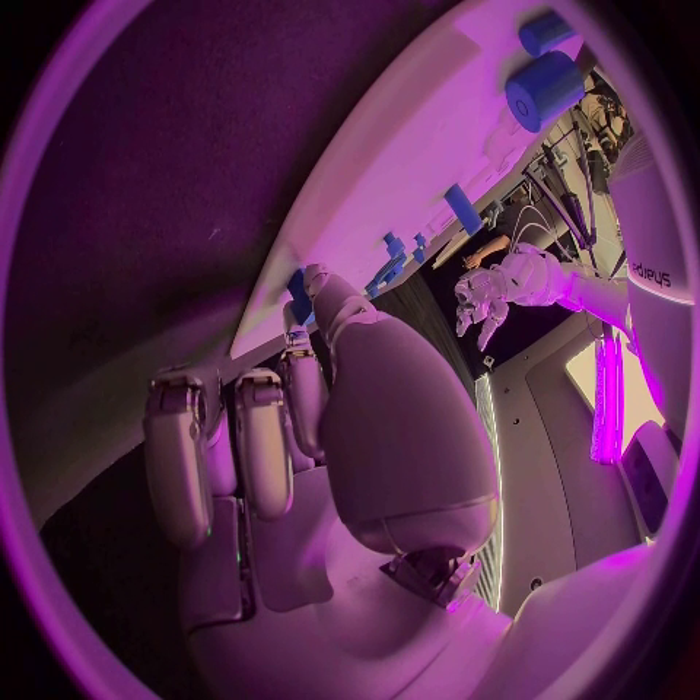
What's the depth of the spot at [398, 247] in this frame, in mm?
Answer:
Its depth is about 134 mm.
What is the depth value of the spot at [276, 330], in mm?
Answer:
Roughly 193 mm.
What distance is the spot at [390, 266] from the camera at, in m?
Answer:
Somewhere near 0.274 m.
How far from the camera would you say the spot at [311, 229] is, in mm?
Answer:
The depth is 84 mm.
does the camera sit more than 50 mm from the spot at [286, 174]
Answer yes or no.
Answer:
Yes
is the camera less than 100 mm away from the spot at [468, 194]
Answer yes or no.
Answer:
No
